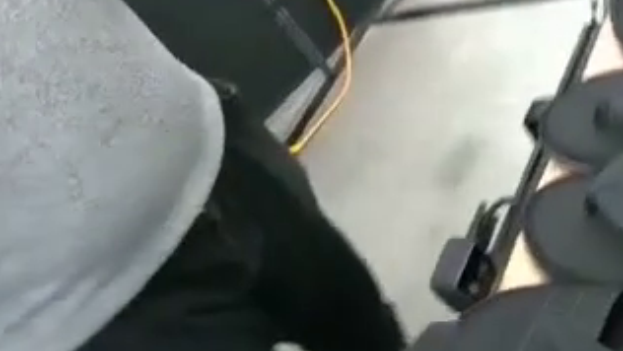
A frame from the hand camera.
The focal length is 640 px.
Input: The point at (495, 148) and the point at (472, 277): which of them is farther from the lens? Answer in a sentence.
Output: Of the point at (495, 148) and the point at (472, 277), the camera is farther from the point at (495, 148).
Input: Find the distance between the point at (434, 89) and the camera. (Unit: cm) Answer in a sentence.
Output: From the lens, the point at (434, 89) is about 207.3 cm away.
Input: If I'm looking through this camera, how far away is the point at (594, 144)? (Unit: cm) Answer in a sentence.
Output: The camera is separated from the point at (594, 144) by 47.1 cm.
Input: the depth at the point at (531, 332)? (Unit: cm) Answer in a sentence.
Output: From the lens, the point at (531, 332) is about 38.1 cm away.
